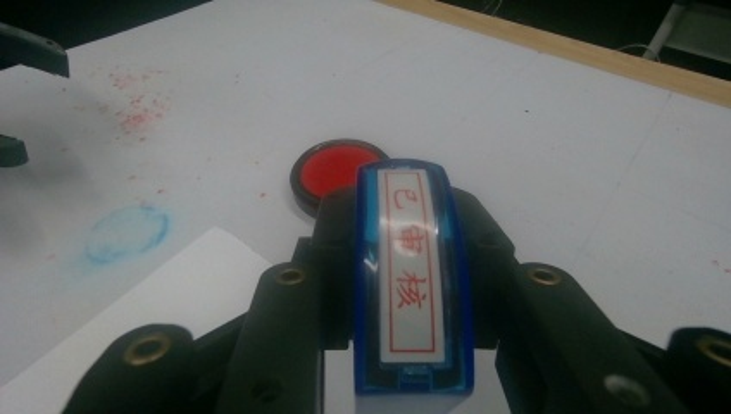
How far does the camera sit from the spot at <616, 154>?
27.3cm
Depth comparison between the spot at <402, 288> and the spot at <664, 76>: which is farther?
the spot at <664, 76>
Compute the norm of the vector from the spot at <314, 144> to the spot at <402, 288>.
22.6cm
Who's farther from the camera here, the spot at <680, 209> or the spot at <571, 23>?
the spot at <571, 23>
